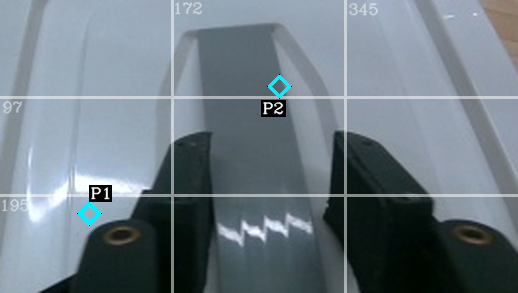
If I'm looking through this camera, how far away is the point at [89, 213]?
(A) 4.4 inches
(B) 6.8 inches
(A) 4.4 inches
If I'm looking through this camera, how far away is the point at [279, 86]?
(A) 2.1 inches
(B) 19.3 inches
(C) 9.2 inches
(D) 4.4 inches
(D) 4.4 inches
